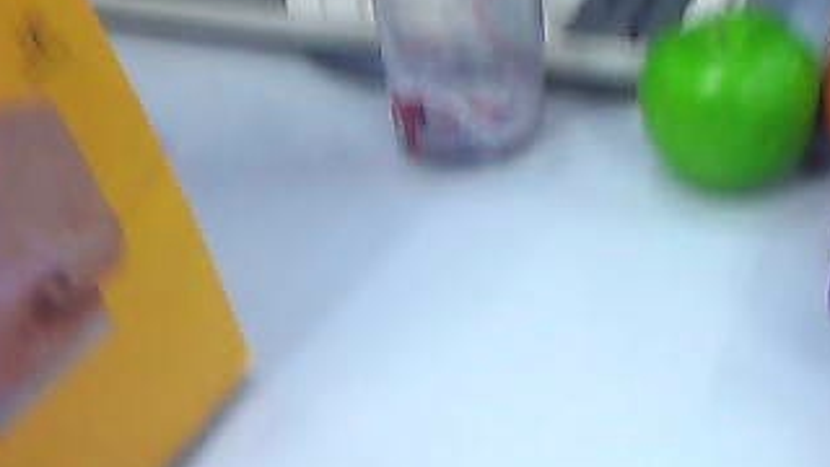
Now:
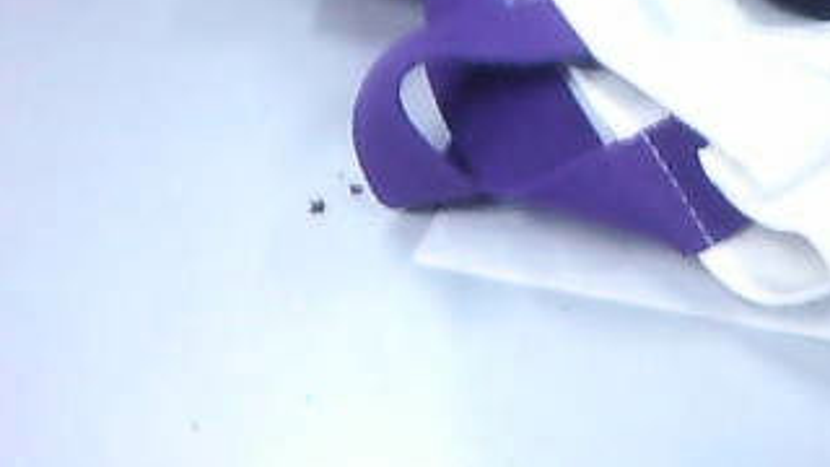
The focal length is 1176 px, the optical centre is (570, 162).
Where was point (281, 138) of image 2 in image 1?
out of view
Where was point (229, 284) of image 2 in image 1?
out of view
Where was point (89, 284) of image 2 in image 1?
out of view
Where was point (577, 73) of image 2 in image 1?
out of view
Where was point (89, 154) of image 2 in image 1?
out of view
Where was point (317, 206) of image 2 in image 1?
out of view
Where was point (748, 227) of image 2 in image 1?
out of view
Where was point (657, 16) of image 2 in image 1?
out of view
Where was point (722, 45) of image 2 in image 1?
out of view
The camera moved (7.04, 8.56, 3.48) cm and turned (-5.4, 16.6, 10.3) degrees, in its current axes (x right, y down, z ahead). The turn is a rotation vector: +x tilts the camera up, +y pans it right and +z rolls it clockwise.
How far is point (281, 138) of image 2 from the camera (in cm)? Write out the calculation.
In image 1: out of view, so can't triangulate
Estimated depth: about 34.5 cm
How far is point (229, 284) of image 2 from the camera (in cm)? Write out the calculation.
In image 1: out of view, so can't triangulate
Estimated depth: about 29.8 cm
